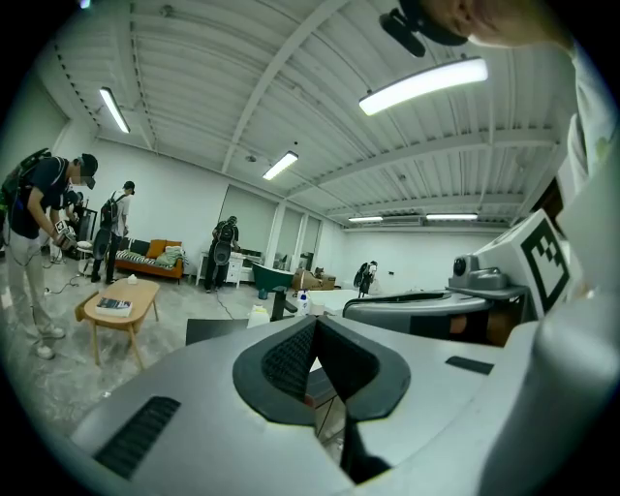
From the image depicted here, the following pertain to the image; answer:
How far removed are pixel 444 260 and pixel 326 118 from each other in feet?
14.870

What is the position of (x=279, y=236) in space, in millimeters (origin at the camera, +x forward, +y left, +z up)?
(4474, 1053, 309)

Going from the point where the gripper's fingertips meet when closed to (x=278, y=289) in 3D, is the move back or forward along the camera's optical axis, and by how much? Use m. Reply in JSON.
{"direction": "forward", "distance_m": 0.564}

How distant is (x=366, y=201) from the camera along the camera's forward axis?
3868mm

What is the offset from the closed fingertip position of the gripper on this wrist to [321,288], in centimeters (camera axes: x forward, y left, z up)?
(451.5, -24.7, -129.4)

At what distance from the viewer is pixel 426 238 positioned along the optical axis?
3823mm

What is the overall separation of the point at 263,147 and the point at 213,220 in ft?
7.160

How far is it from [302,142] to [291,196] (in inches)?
78.58

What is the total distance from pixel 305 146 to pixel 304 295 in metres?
2.450

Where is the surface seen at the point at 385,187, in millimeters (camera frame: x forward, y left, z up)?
(2927, -1593, 1320)

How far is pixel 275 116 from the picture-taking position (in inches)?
63.64

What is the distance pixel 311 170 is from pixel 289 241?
2.429 m

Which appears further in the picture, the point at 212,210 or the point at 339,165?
the point at 212,210

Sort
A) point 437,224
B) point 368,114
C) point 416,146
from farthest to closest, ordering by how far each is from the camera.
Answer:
point 437,224, point 416,146, point 368,114

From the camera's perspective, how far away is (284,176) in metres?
3.409

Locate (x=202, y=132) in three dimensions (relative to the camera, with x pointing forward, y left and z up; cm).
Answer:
(181.3, 195.0, 203.0)

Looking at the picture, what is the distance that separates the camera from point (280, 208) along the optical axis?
14.344 ft

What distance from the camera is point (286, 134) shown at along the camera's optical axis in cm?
195.5

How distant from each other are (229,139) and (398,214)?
4.707 m

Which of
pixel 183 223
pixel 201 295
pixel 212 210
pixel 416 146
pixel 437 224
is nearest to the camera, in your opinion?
pixel 416 146

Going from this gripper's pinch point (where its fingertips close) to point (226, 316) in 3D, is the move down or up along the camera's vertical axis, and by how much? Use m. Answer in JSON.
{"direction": "down", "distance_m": 1.001}

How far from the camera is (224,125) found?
176.7 centimetres

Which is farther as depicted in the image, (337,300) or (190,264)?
(190,264)

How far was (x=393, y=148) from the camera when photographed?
179.9 cm

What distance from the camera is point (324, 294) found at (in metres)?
2.158

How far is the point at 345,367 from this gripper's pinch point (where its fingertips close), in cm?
4.4
